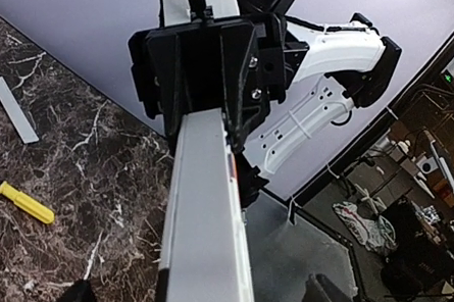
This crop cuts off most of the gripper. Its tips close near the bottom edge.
1. What forward distance along the approach axis separates the fingertips from the screwdriver near x=19, y=198? Tell me briefly.
25.9 cm along the approach axis.
2. Tell me the sideways distance I'd have to cover to line up with the screwdriver near x=19, y=198. Tell me briefly.
22.7 cm to the left or so.
